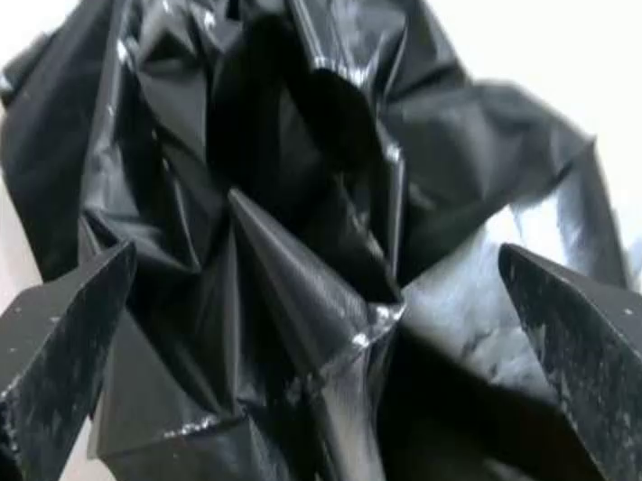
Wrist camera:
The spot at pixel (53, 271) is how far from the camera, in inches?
Approximately 9.1in.
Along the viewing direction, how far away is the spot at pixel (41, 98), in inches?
8.9in or so.
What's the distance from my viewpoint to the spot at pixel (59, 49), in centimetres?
I'd say 22.9cm.
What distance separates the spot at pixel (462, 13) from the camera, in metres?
It's 0.415m away.
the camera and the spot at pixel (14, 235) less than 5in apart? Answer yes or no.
No.
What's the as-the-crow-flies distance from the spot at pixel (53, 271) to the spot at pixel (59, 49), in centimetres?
Estimated: 9.1cm.
